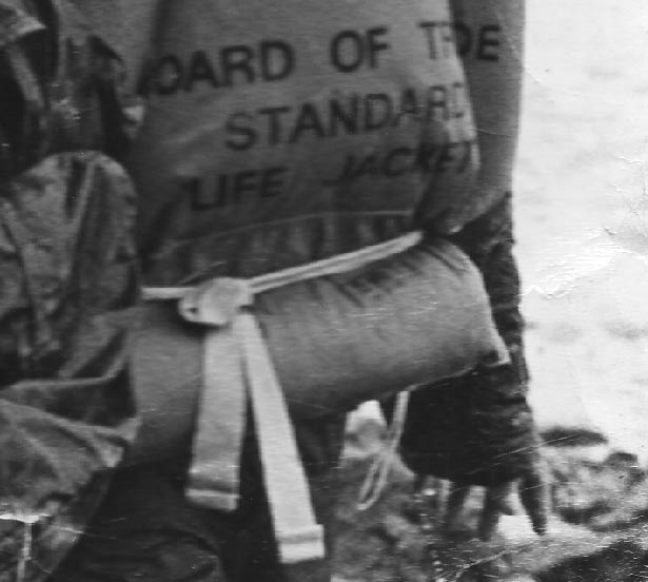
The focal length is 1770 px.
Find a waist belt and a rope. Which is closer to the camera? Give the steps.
Waist belt: at (263, 393), depth ≈ 150.2 cm
Rope: at (384, 457), depth ≈ 165.8 cm
Comparison: 150.2 < 165.8
Answer: waist belt
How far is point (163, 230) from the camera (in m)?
1.459
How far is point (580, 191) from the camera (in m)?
1.709
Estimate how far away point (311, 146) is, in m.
1.469
